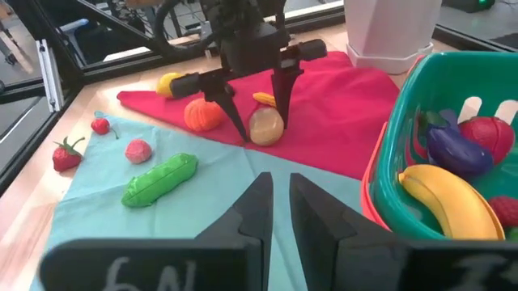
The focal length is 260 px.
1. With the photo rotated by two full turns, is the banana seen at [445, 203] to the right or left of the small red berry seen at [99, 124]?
right
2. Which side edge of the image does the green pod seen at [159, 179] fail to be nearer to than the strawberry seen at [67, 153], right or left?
left
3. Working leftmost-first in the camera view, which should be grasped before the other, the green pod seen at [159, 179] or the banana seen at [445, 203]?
the green pod
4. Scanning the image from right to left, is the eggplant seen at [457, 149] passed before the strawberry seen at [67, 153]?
yes
